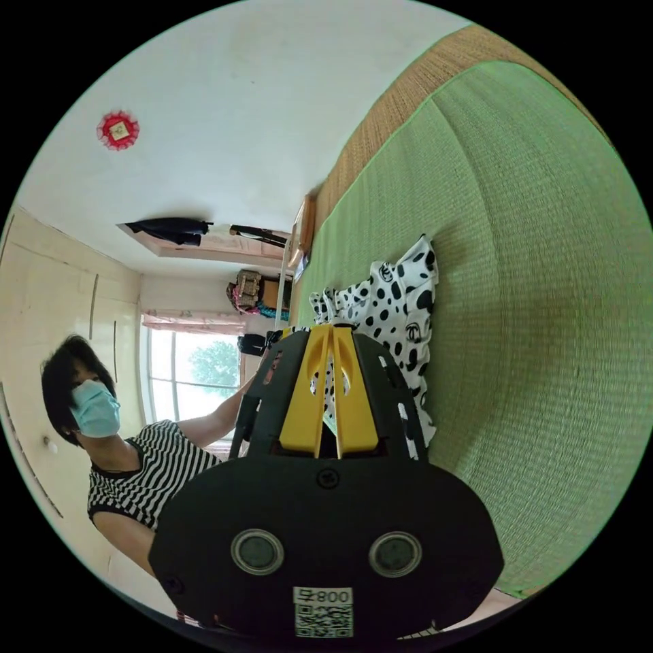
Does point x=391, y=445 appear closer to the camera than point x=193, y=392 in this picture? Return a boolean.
True
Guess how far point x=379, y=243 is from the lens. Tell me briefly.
Maybe 387 millimetres.
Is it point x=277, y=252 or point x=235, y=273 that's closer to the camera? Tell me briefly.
Point x=277, y=252 is the nearer one.
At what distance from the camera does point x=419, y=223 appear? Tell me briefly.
Close to 273 millimetres.
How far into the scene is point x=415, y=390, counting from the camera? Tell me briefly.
That's 236 millimetres.
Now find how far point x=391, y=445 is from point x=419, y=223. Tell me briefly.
I'd say 341 millimetres.
